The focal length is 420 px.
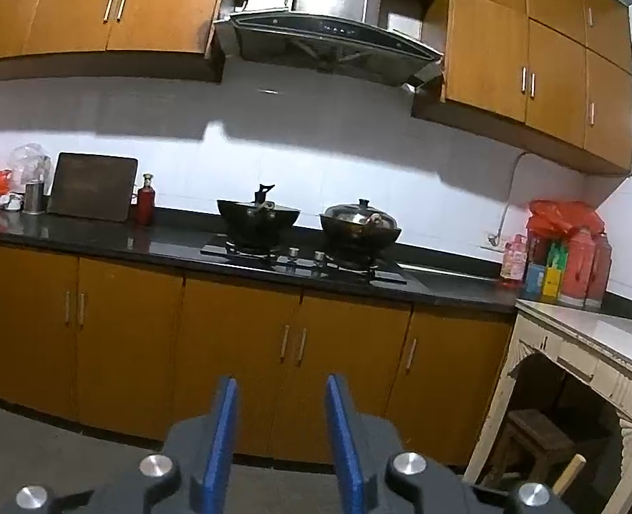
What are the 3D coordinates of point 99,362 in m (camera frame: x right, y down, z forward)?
(-0.765, 0.367, 1.295)

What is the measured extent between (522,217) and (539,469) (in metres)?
1.333

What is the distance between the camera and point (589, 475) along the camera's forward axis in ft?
3.473

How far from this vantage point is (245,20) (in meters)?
1.322

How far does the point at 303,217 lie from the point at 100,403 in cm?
116.5

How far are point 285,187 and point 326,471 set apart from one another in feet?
3.999

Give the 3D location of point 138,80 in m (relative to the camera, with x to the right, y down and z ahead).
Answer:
(-0.819, -0.853, 1.709)

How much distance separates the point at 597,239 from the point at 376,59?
133.4cm

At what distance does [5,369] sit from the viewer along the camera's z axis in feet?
4.129

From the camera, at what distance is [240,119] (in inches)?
70.31

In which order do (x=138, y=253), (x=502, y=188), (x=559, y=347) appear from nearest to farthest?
1. (x=559, y=347)
2. (x=138, y=253)
3. (x=502, y=188)

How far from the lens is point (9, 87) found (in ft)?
5.311

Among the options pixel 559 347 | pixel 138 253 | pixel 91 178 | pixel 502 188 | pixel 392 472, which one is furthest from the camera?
pixel 502 188

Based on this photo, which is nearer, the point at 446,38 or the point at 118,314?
the point at 118,314

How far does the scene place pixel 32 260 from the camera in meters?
1.211

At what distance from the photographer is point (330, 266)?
4.872ft

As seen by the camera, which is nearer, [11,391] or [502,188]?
[11,391]

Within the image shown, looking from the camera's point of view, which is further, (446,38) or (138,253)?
(446,38)

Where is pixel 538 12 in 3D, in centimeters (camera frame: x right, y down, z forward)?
(104.4, -113.7, 147.1)

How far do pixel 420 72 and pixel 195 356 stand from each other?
1.423m

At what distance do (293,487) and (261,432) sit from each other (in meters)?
0.243

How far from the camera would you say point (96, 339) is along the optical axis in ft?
4.200

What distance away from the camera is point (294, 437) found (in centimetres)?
141.8
